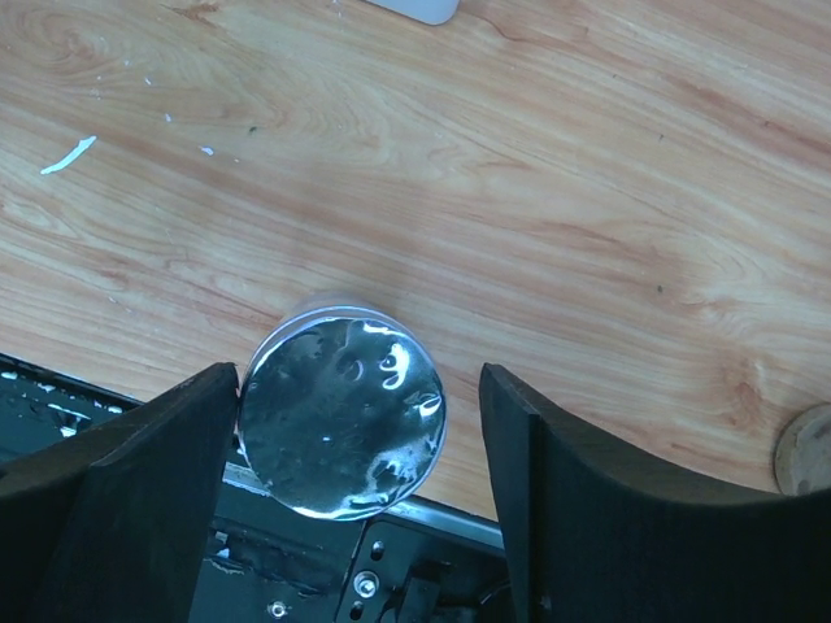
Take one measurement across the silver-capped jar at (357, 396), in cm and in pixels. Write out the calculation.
Physical size ≈ 5.4 cm
Edge pixels: (267, 487), (414, 340)
Apparent size = √((414 - 267)² + (487 - 340)²) = 208 px
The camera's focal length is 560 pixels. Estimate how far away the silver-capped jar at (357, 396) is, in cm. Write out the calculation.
Depth = focal length · physical size / apparent size = 560 · 5.4 / 208 = 14.5 cm
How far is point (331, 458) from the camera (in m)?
0.15
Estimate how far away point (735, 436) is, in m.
0.31
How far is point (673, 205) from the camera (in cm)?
30.1
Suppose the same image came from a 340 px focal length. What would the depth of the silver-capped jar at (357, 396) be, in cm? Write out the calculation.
Depth = focal length · physical size / apparent size = 340 · 5.4 / 208 = 8.8 cm
